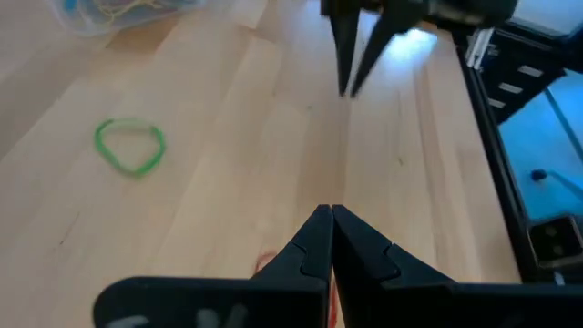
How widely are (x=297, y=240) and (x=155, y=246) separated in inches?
7.21

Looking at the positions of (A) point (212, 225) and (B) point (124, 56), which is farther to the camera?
(B) point (124, 56)

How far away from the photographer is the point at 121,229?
221 mm

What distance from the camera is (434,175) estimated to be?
0.330 m

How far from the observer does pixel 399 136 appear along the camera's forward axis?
351 millimetres

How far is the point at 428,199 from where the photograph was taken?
0.308m

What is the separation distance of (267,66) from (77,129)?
0.691ft

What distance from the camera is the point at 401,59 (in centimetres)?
44.5

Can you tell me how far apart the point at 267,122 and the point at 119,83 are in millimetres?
153

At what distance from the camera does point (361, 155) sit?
12.58 inches

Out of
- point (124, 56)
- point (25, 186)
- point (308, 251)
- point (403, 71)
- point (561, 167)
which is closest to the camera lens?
point (308, 251)

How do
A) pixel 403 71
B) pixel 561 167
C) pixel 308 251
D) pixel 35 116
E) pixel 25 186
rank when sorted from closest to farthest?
1. pixel 308 251
2. pixel 25 186
3. pixel 35 116
4. pixel 403 71
5. pixel 561 167

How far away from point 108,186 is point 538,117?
2.657 metres

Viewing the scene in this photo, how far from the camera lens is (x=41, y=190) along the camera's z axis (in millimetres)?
222

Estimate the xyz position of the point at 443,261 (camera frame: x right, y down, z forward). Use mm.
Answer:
(138, 88, 271)

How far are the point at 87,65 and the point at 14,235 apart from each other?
0.180 m

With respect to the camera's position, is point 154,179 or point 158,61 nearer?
point 154,179

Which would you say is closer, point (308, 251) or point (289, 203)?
point (308, 251)

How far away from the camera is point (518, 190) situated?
34.6 cm

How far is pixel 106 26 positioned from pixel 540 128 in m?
2.525

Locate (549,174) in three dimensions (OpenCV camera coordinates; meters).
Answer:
(1.518, 0.043, 1.733)

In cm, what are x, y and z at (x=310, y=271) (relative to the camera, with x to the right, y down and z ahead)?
(0.3, 2.1, 6.0)

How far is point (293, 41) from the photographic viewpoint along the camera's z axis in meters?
0.404
